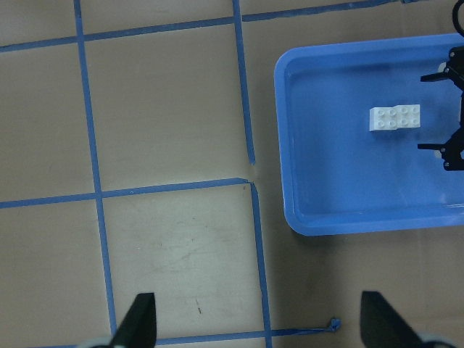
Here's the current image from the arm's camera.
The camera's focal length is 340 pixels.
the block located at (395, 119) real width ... 3.1 centimetres
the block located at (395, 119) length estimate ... 6.8 centimetres
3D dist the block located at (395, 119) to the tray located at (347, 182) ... 11.0 centimetres
